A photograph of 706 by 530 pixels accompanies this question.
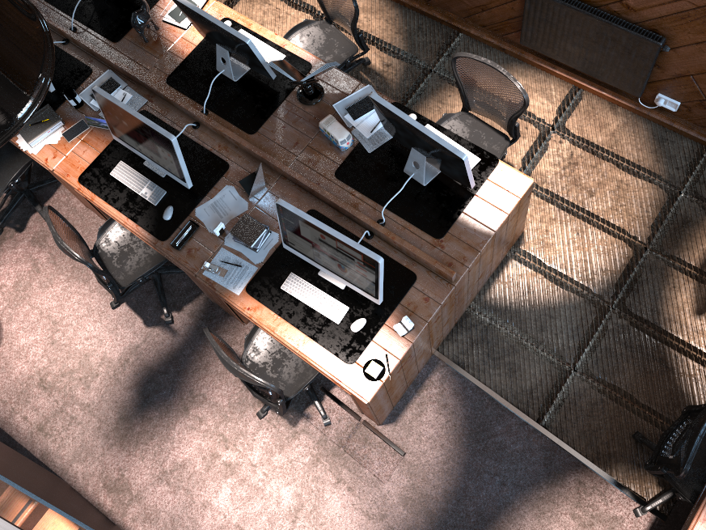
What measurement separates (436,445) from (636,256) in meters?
1.91

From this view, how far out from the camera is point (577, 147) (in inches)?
210

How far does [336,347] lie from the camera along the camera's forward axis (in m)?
4.21

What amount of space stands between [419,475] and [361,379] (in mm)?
916

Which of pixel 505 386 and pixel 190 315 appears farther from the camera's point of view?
pixel 190 315

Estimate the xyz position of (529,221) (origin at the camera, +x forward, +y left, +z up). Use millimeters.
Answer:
(5164, -1274, 315)

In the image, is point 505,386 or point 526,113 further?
point 526,113

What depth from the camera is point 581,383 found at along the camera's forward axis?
4.68m

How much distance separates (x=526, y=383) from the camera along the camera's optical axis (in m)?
4.72

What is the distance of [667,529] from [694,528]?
74 cm

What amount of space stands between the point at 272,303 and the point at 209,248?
1.91 feet

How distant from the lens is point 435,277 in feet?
14.1

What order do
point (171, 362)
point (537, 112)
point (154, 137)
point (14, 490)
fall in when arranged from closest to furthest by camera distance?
point (14, 490) < point (154, 137) < point (171, 362) < point (537, 112)

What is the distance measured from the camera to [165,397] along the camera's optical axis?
5.00m

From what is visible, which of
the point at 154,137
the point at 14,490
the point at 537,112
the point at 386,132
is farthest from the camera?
the point at 537,112

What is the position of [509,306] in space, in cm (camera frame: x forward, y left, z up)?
(494, -108, -29)

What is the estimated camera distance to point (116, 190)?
4.83m

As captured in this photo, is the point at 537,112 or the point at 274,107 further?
the point at 537,112

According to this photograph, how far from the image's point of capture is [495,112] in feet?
15.8

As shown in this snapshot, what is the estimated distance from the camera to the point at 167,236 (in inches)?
183

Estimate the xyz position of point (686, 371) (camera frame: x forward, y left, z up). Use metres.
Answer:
(4.62, -2.17, -0.69)

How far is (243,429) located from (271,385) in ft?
3.65

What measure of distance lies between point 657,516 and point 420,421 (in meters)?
1.54
